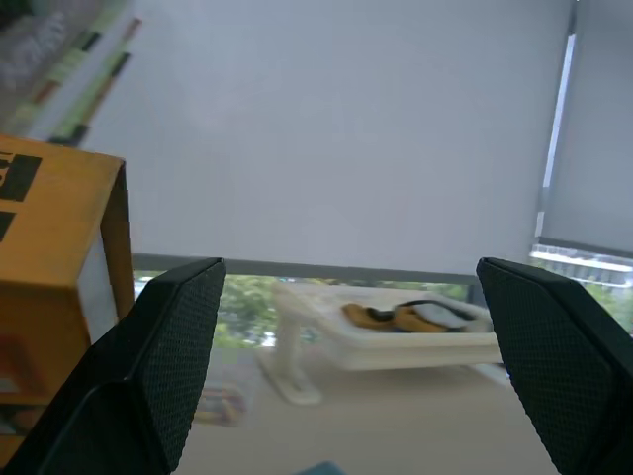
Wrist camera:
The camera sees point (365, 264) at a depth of 80 cm.
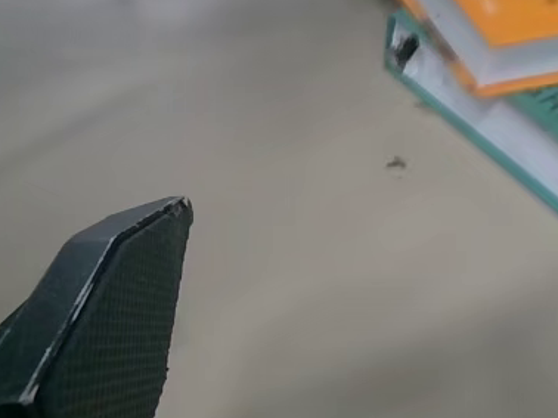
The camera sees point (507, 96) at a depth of 23 cm.
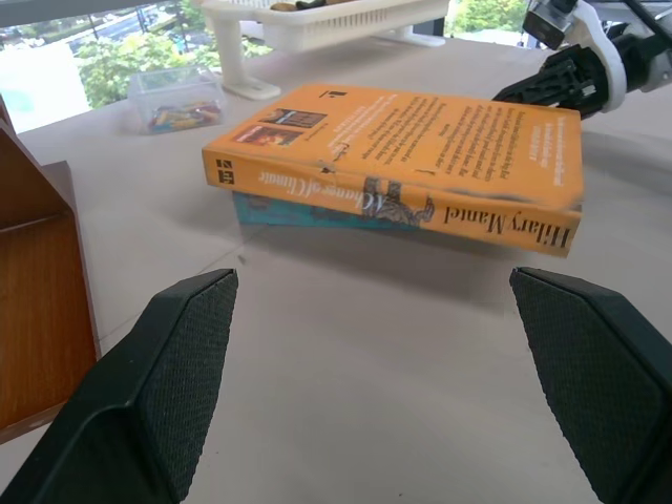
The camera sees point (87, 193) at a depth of 36 cm.
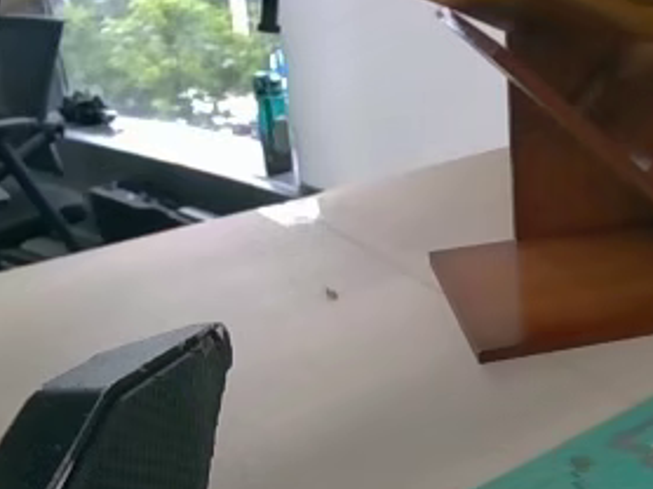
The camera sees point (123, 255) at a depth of 79 cm.
